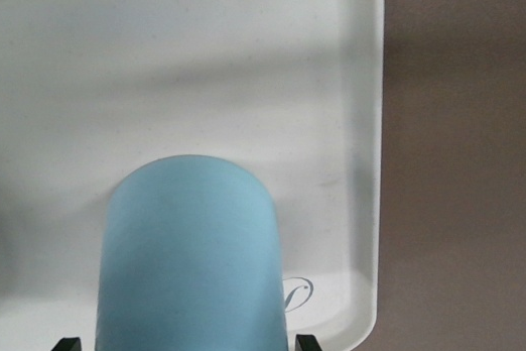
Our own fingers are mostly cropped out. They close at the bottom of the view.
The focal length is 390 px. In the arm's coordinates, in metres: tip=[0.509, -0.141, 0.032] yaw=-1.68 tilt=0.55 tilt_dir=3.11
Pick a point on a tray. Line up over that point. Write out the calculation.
Tray: at (60, 72)
Where the gripper would land: (189, 273)
Gap right in the image ~ -0.039 m
Gap up in the image ~ 0.103 m
Image right, in the arm's axes = (cos(yaw), sin(yaw)) = (cos(-1.68), sin(-1.68)) = (-0.109, -0.994)
Image up, in the arm's axes = (-sin(yaw), cos(yaw)) = (0.994, -0.109)
Move = gap right * image right + gap up * image up = -0.039 * (-0.109, -0.994) + 0.103 * (0.994, -0.109) = (0.107, 0.028) m
Target = tip + move = (0.509, -0.141) + (0.107, 0.028) = (0.616, -0.113) m
Distance to move = sqrt(0.107**2 + 0.028**2) = 0.111 m
Lined up already (within 0.02 m)? 0.111 >= 0.02, so no
